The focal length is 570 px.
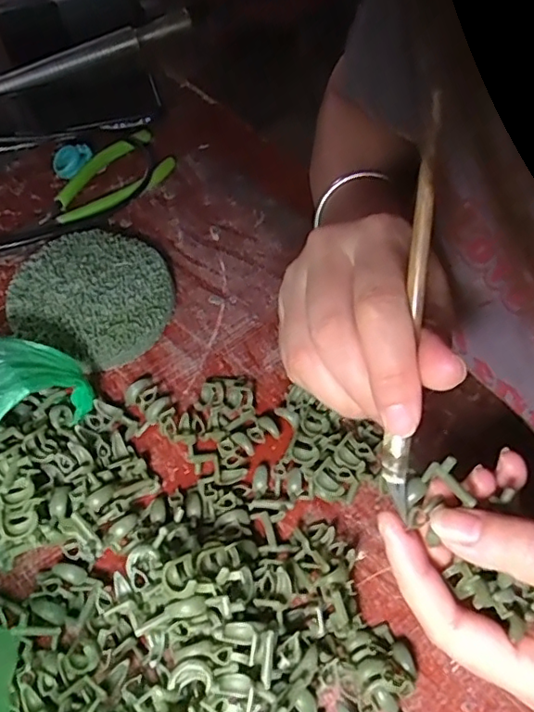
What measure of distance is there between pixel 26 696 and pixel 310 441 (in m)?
0.176

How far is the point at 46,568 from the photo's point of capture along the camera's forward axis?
0.967ft

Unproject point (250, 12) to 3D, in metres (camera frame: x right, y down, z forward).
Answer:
(-0.046, -0.981, 1.630)

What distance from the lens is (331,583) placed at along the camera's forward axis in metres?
0.262

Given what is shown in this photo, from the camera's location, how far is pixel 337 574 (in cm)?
26.4

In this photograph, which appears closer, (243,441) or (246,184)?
(243,441)

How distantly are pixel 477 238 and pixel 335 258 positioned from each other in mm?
86

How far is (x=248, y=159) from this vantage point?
475 millimetres

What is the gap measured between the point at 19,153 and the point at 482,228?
1.260 feet

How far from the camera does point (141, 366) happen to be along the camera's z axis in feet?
1.190

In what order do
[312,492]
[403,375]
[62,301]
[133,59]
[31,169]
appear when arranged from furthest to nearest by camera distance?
[133,59] > [31,169] > [62,301] > [312,492] > [403,375]

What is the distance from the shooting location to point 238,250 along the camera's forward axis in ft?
1.364

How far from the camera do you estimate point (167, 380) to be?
0.356 metres

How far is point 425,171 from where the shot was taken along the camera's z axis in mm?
196

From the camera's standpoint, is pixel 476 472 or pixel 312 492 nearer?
pixel 476 472

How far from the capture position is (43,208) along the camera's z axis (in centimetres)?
44.1

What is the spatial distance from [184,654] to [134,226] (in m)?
0.302

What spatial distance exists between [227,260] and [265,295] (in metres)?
0.042

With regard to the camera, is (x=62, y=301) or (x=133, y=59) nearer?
(x=62, y=301)

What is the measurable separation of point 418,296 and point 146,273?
219 mm

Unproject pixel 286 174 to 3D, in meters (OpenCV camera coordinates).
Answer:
(0.015, -0.146, 0.460)

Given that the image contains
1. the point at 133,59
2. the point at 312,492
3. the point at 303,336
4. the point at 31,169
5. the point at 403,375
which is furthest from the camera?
the point at 133,59

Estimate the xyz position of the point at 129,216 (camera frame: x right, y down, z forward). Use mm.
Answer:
(-105, -106, 435)
